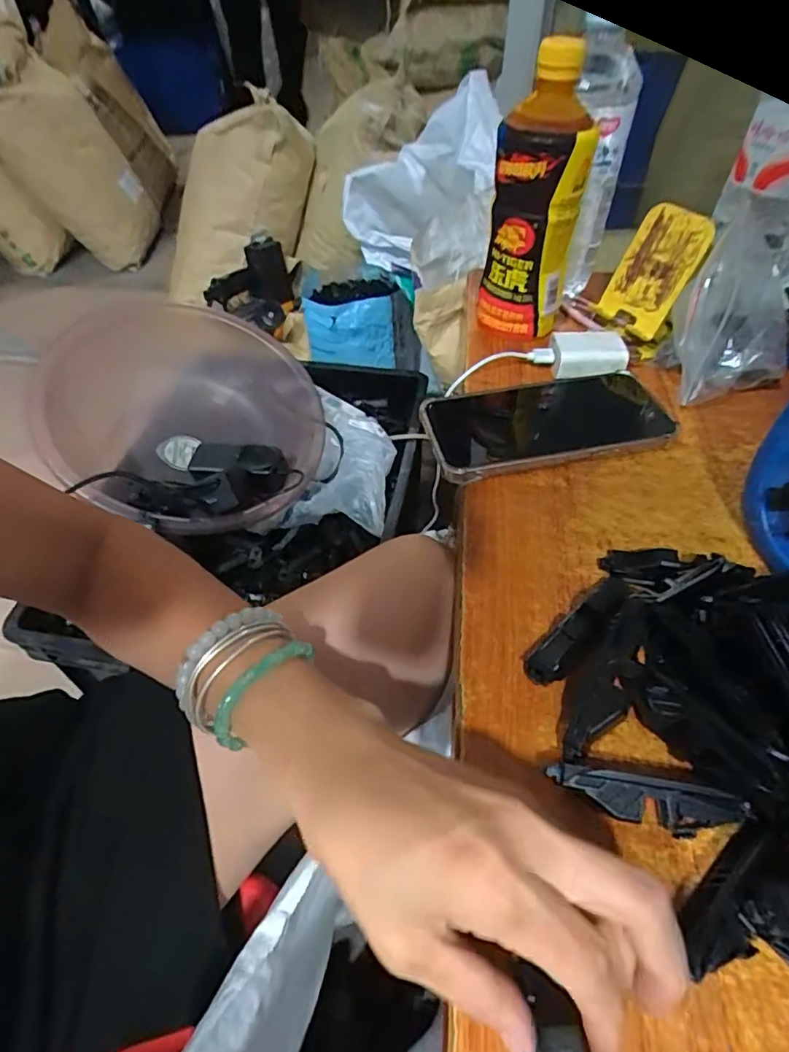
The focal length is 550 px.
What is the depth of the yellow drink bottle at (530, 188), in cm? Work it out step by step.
Endpoints: (571, 36), (501, 333)
Actual size ≈ 22.4 cm
Size in pixels = √((571 - 501)² + (333 - 36)²) = 305 px
Depth = focal length · actual size / size in pixels = 550 · 22.4 / 305 = 40.4 cm
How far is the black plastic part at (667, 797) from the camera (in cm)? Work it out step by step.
Endpoints: (545, 774), (747, 808)
Actual size ≈ 8.4 cm
Size in pixels = √((747 - 545)² + (808 - 774)²) = 205 px
Depth = focal length · actual size / size in pixels = 550 · 8.4 / 205 = 22.5 cm
